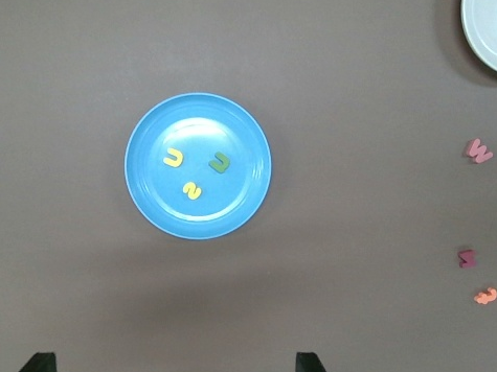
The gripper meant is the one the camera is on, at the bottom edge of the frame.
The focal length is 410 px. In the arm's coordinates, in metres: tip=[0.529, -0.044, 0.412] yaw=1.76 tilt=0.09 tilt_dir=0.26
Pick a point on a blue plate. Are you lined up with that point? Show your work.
Blue plate: pixel (198, 161)
Where the gripper would land: (193, 201)
Gap right in the image ≈ 0.007 m
Gap up in the image ≈ 0.055 m
Image right, in the arm's axes = (cos(yaw), sin(yaw)) = (cos(1.76), sin(1.76)) = (-0.188, 0.982)
Image up, in the arm's axes = (-sin(yaw), cos(yaw)) = (-0.982, -0.188)
Move = gap right × image right + gap up × image up = 0.007 × (-0.188, 0.982) + 0.055 × (-0.982, -0.188) = (-0.055, -0.003) m
Target = tip + move = (0.529, -0.044) + (-0.055, -0.003) = (0.474, -0.047) m
Distance to move = √((-0.055)² + (-0.003)²) = 0.055 m
Lined up (within 0.02 m)? 0.055 ≥ 0.02, so no
